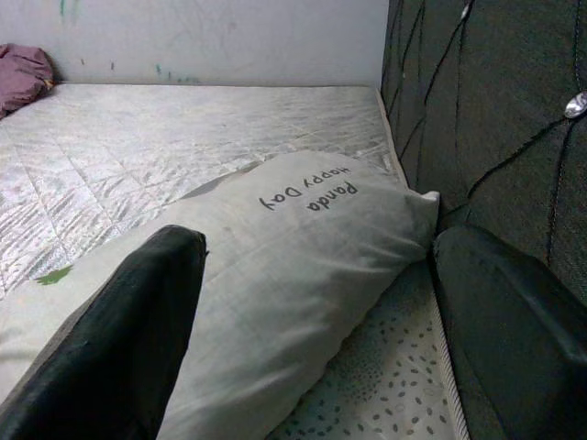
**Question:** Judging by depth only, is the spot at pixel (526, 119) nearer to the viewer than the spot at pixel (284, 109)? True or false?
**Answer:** true

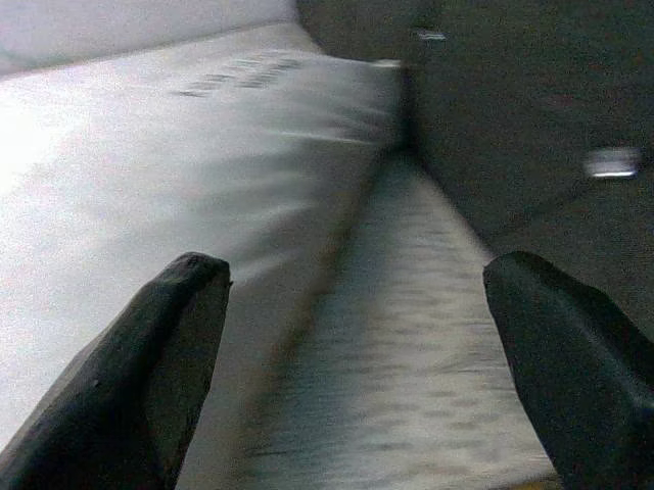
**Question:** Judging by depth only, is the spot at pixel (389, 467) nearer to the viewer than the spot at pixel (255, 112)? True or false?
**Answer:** true

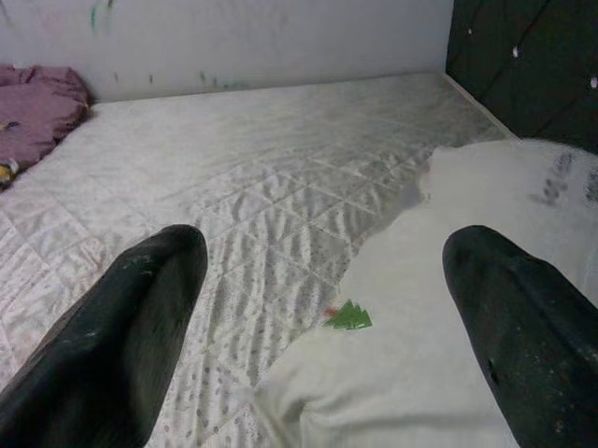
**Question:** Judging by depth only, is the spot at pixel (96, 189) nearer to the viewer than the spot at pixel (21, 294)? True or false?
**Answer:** false

